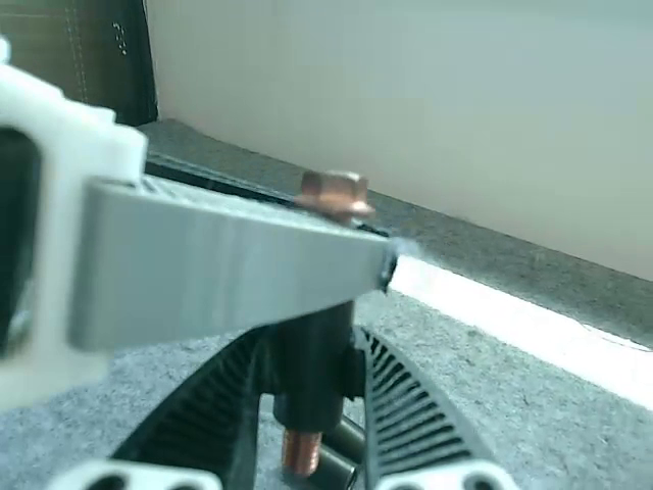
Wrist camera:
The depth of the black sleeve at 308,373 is 0.115 m.
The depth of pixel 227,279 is 0.072 m.
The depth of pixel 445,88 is 0.467 m.
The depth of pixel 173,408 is 0.087 m.
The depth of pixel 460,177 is 0.491 m.
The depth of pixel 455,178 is 0.495 m.
